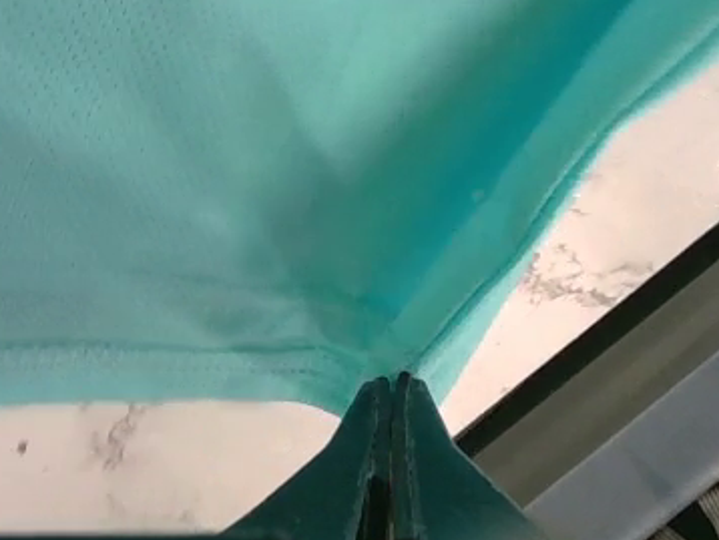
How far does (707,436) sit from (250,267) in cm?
53.5

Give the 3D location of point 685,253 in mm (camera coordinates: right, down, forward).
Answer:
(134, -7, 316)

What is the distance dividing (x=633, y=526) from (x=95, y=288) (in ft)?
2.21

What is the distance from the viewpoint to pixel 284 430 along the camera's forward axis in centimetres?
23.2

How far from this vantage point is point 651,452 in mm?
525

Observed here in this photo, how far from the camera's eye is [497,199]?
7.96 inches

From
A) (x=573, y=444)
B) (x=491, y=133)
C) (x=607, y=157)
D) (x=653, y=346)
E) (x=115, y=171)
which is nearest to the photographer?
(x=115, y=171)

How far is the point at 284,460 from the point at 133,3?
0.16 m

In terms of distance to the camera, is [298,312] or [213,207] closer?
[213,207]

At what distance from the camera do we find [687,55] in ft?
0.66

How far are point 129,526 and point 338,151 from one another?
12.9cm

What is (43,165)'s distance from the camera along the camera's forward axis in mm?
128

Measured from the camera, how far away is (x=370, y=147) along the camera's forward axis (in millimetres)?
168

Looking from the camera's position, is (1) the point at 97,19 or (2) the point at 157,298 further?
(2) the point at 157,298

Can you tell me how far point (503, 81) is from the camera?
0.576 feet

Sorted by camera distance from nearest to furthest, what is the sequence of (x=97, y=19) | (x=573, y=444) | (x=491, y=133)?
(x=97, y=19), (x=491, y=133), (x=573, y=444)

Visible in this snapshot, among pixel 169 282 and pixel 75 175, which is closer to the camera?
pixel 75 175

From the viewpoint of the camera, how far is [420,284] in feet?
0.68

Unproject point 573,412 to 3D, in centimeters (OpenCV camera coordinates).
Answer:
(10.1, 6.7, 36.6)

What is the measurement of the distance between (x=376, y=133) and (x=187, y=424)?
91mm

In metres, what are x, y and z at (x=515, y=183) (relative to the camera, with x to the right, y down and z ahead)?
(0.040, -0.022, 0.201)

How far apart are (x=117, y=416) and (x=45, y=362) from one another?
0.105 feet

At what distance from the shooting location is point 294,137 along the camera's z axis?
154 mm
